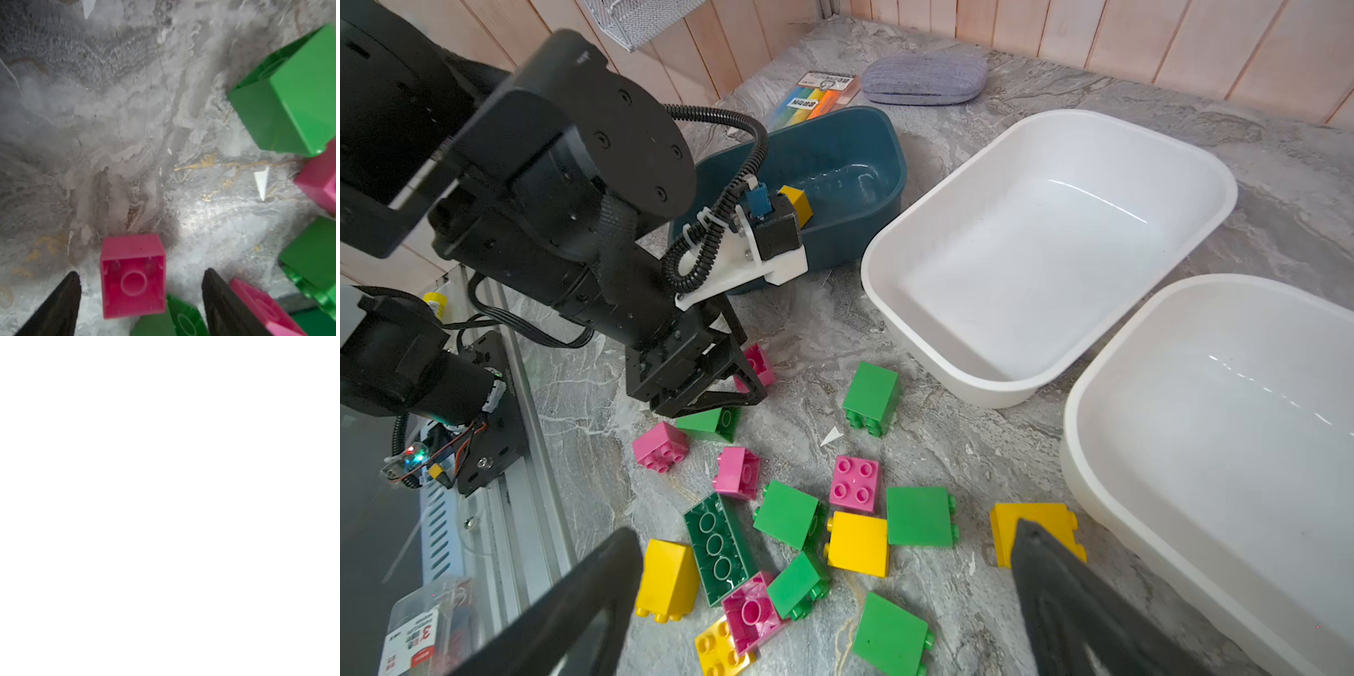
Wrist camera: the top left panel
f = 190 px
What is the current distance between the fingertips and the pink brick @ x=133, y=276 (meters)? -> 0.004
